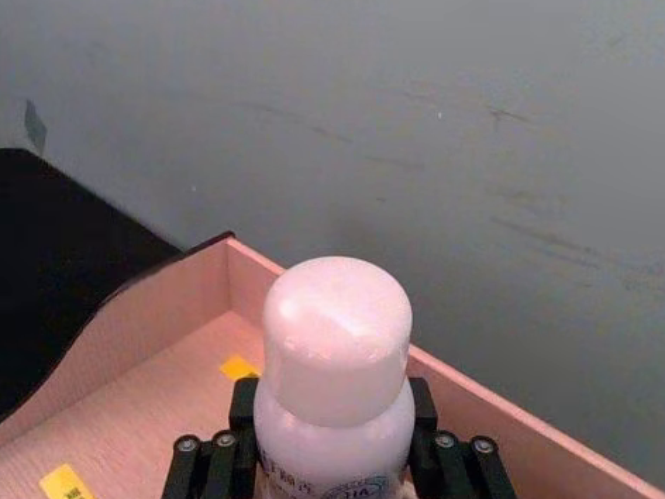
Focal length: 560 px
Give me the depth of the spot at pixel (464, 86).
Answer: 29.0 cm
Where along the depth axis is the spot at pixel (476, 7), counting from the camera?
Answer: 26.8 cm
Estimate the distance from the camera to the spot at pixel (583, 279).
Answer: 29.4 cm
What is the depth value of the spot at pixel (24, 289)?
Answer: 49.6 cm
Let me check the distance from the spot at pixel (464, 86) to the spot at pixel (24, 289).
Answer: 42.6 cm
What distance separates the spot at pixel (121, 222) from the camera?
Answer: 60.0 cm
